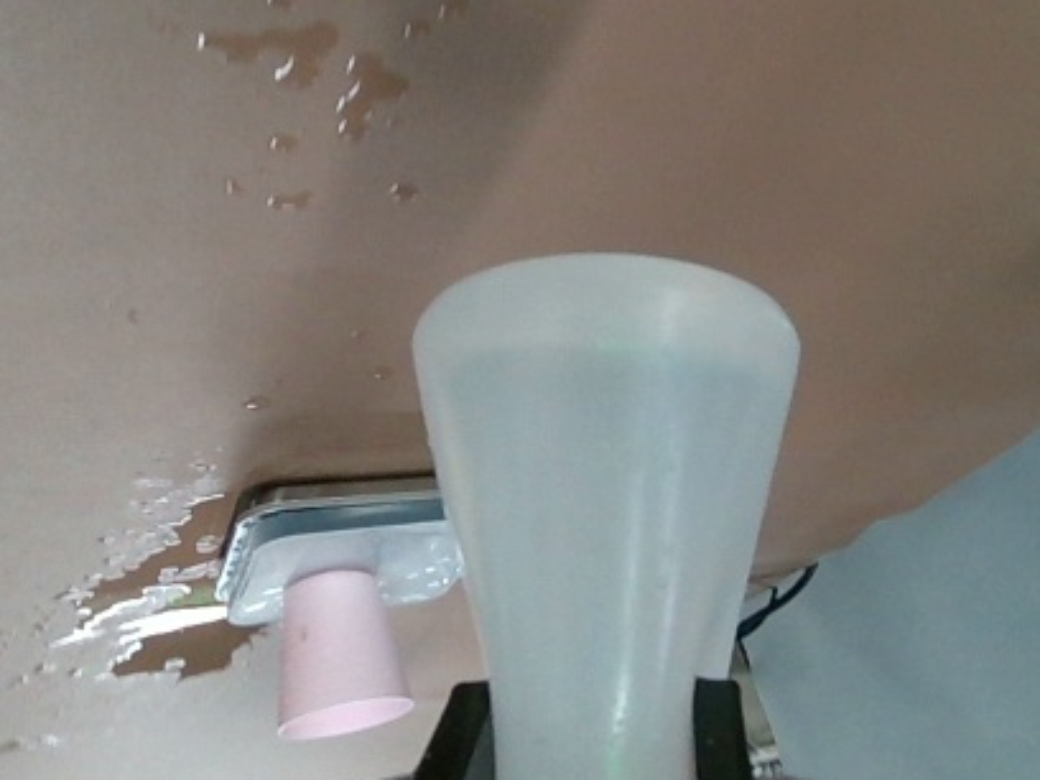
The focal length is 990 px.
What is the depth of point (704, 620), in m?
0.147
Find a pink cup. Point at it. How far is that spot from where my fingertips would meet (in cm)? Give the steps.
Where the fingertips would meet: pixel (596, 727), depth ≈ 16.4 cm
Pink cup: pixel (340, 658), depth ≈ 55.9 cm
Ahead = object depth - fingertip depth = 55.9 - 16.4 = 39.5 cm
Right of the fingertips ≈ -17.2 cm
Down from the fingertips ≈ 10.5 cm
Distance = √(ahead² + right² + down²) = √(39.5² + (-17.2)² + 10.5²) = 44.3 cm
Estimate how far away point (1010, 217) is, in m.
0.529
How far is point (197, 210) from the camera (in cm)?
35.2
